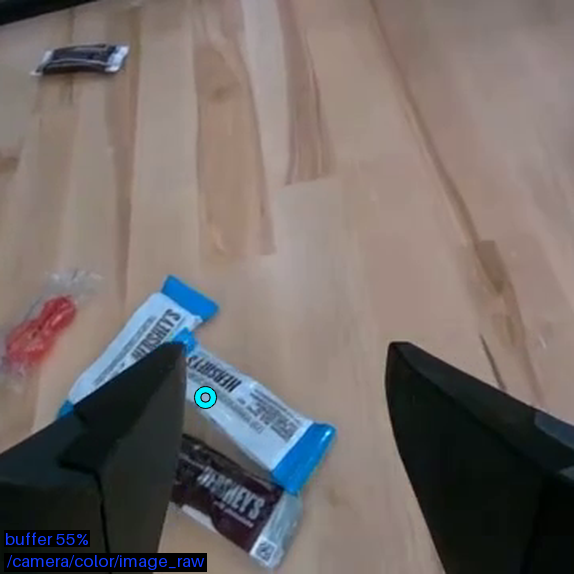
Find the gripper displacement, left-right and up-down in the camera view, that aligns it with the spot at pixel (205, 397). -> left 3.0cm, down 7.2cm
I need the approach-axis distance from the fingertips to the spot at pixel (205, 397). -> roughly 10.1cm
